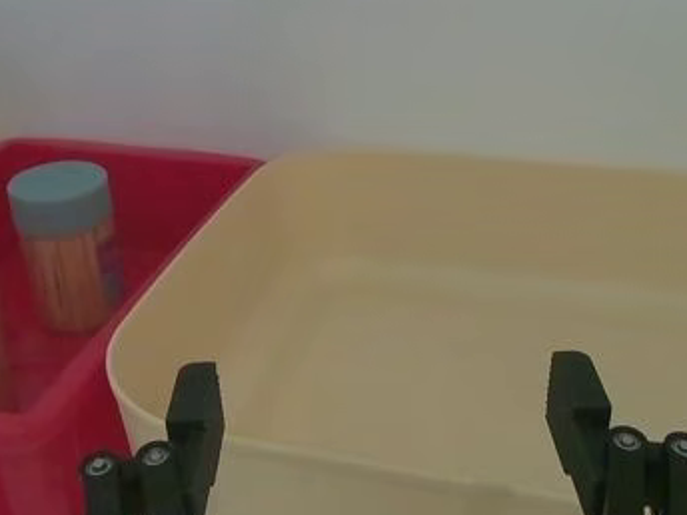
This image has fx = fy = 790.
The point at (x=492, y=472) — depth? Measure in mm. Answer in a sentence.
Answer:
In camera coordinates, the point at (x=492, y=472) has a depth of 341 mm.
depth from camera for the cream tub at pixel (x=382, y=400)
Measure in mm. Answer in a sentence.
Answer:
The camera sees the cream tub at pixel (x=382, y=400) at a depth of 379 mm.
Which of the point at (x=412, y=344) and the point at (x=2, y=118) is at the front, depth-wise? Answer in a sentence.
Answer:
When the point at (x=412, y=344) and the point at (x=2, y=118) are compared by distance to the camera, the closer is the point at (x=412, y=344).
